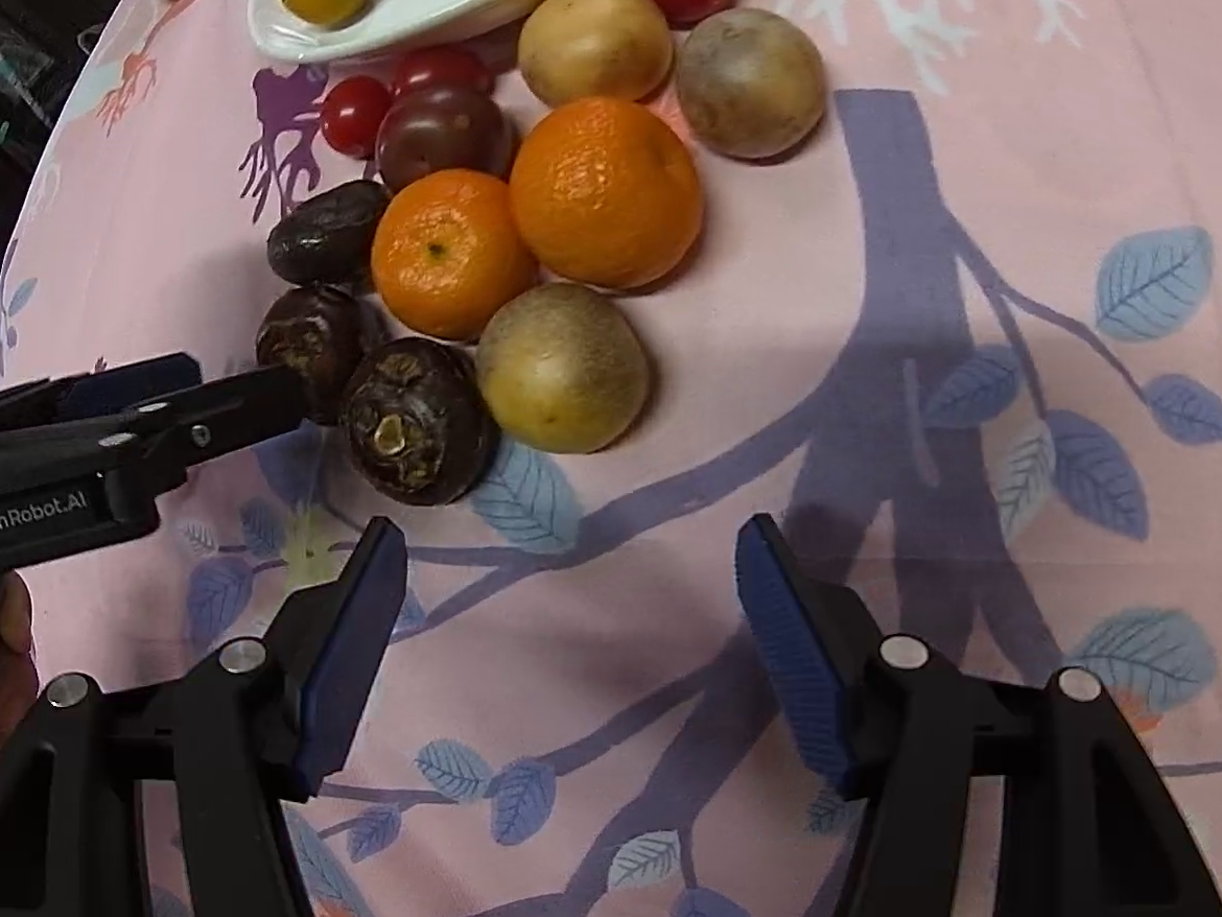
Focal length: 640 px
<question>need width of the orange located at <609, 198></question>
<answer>46 millimetres</answer>
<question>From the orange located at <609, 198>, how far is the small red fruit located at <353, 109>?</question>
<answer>122 millimetres</answer>
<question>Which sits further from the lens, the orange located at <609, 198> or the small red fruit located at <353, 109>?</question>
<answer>the small red fruit</answer>
